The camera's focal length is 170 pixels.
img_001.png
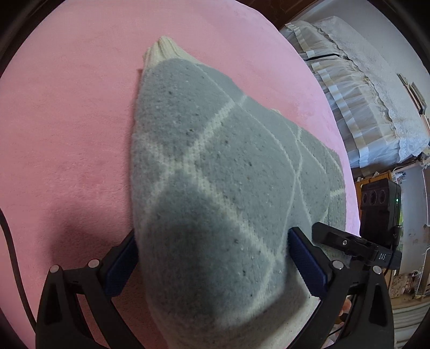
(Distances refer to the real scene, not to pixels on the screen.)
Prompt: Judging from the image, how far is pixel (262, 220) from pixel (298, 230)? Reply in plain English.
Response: ~3.1 centimeters

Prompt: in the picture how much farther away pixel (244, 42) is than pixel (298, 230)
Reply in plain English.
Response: Looks like 17.6 centimeters.

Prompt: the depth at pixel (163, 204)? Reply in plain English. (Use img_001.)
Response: Somewhere near 8.1 centimeters.

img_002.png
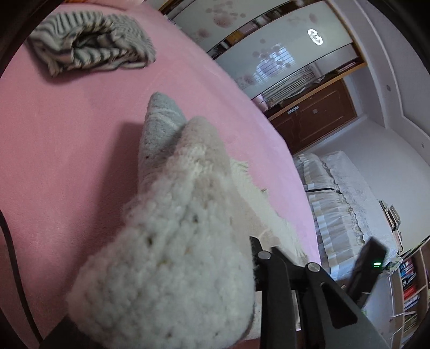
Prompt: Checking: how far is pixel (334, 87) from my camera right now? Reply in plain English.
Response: I'd estimate 187.6 centimeters.

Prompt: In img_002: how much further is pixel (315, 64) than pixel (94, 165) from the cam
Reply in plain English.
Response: The gap is 126.9 centimeters.

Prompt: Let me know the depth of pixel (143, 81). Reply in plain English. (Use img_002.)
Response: 18.9 centimeters or so.

